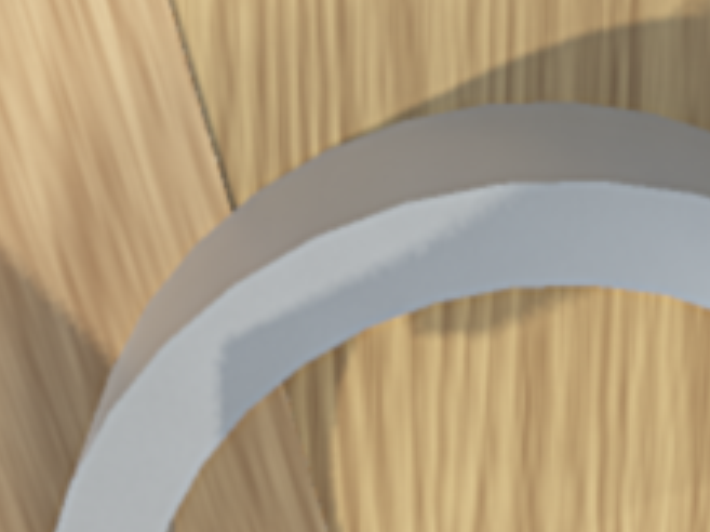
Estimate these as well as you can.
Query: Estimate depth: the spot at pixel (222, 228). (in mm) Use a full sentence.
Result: The z-distance from the camera to the spot at pixel (222, 228) is 167 millimetres.
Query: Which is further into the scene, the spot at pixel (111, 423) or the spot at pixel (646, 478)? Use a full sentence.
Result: Looking at the spot at pixel (111, 423) and the spot at pixel (646, 478), the one further back is the spot at pixel (646, 478).
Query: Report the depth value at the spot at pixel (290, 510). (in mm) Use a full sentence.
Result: From where the picture was taken, the spot at pixel (290, 510) is about 181 millimetres away.
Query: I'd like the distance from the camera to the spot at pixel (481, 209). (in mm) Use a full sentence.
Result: Looking through the camera, the spot at pixel (481, 209) is about 143 millimetres away.
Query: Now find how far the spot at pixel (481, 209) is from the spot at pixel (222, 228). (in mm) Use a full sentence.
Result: The direct distance between the spot at pixel (222, 228) and the spot at pixel (481, 209) works out to 34 millimetres.
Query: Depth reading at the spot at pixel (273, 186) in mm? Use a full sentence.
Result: The spot at pixel (273, 186) has a depth from the camera of 166 millimetres.
